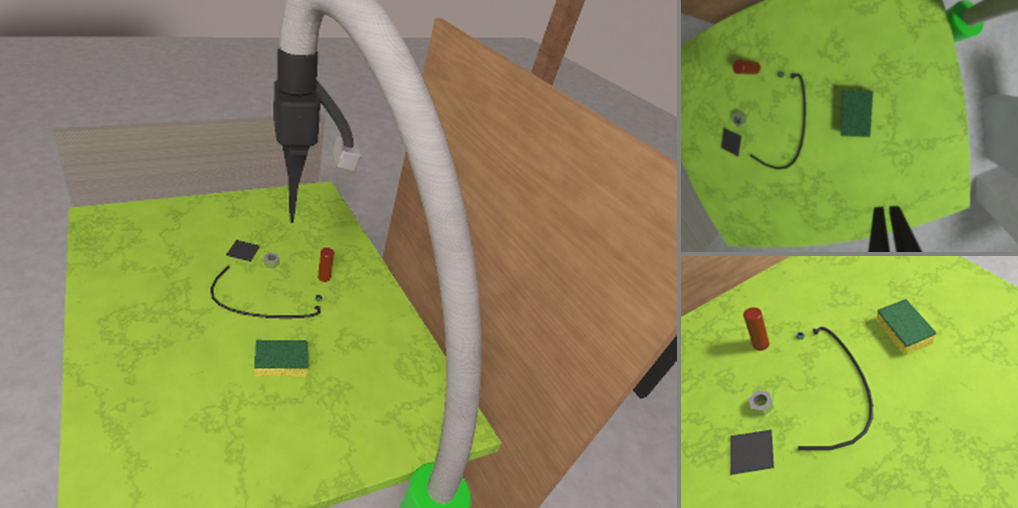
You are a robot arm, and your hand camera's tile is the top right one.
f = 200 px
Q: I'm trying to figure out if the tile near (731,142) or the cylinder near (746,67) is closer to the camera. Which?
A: The cylinder.
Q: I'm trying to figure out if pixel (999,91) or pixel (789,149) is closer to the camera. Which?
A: Pixel (789,149).
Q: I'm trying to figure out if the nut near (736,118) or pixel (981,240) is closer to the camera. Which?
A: The nut near (736,118).
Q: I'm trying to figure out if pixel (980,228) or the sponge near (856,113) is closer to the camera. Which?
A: The sponge near (856,113).
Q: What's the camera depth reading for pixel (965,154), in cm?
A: 43.1 centimeters.
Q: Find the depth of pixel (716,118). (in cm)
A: 42.6 centimeters.
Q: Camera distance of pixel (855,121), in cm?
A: 38.9 centimeters.
